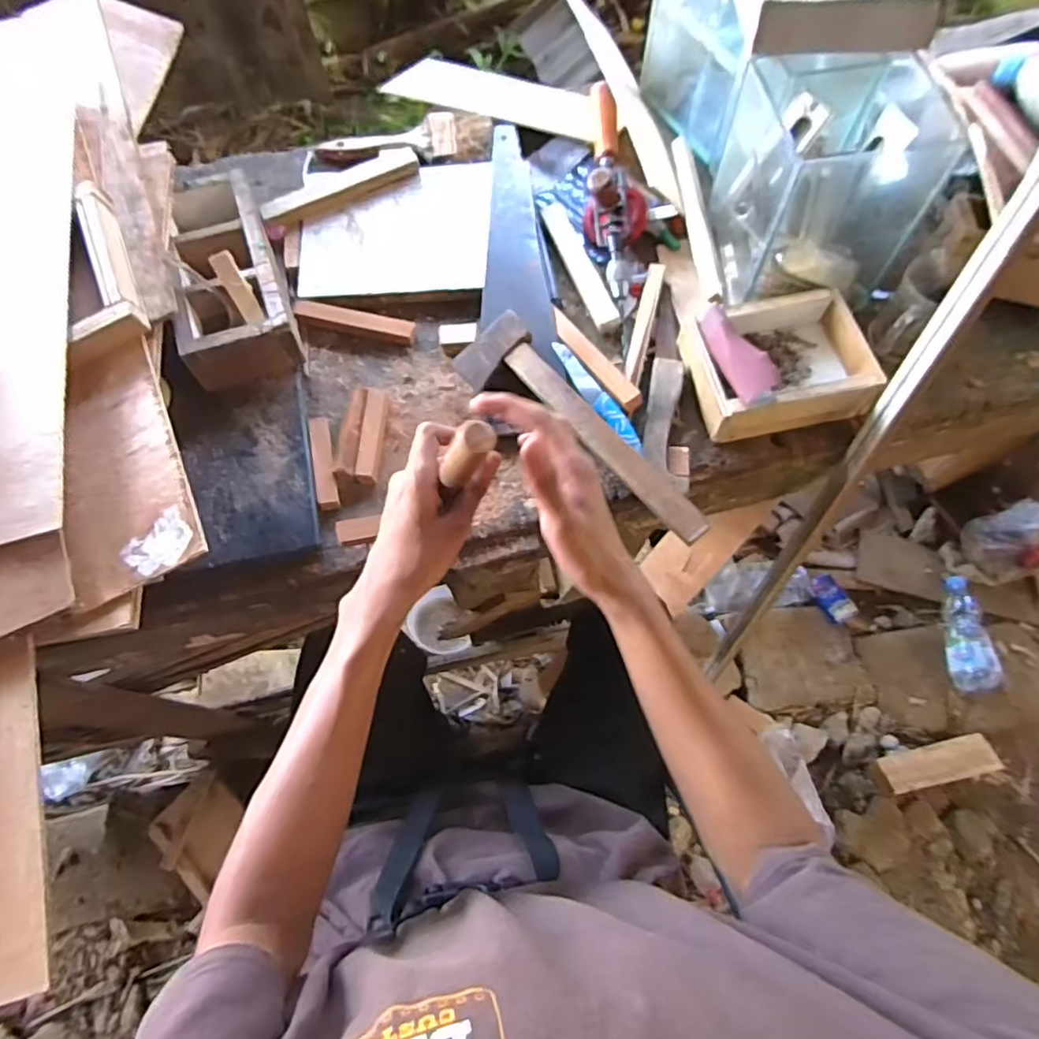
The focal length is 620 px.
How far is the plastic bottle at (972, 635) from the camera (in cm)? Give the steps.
Edges: (945, 577), (988, 692)
True span parallel to the image plane ≈ 24.3 cm
Span in pixels = √((988 - 945)² + (692 - 577)²) = 123 px
Distance from the camera = focal length × true span / span in pixels = 620 × 24.3 / 123 = 122.5 cm
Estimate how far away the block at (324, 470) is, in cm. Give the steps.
Edges: (317, 417), (330, 512)
True span parallel to the image plane ≈ 9.7 cm
Span in pixels = √((330 - 317)² + (512 - 417)²) = 96 px
Distance from the camera = focal length × true span / span in pixels = 620 × 9.7 / 96 = 62.6 cm
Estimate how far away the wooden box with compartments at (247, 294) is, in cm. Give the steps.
Edges: (198, 183), (250, 385)
True span parallel to the image plane ≈ 22.6 cm
Span in pixels = √((250 - 198)² + (385 - 183)²) = 209 px
Distance from the camera = focal length × true span / span in pixels = 620 × 22.6 / 209 = 67.0 cm
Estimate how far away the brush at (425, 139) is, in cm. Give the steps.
Edges: (313, 148), (489, 144)
True span parallel to the image plane ≈ 22.6 cm
Span in pixels = √((489 - 313)² + (148 - 144)²) = 176 px
Distance from the camera = focal length × true span / span in pixels = 620 × 22.6 / 176 = 79.6 cm
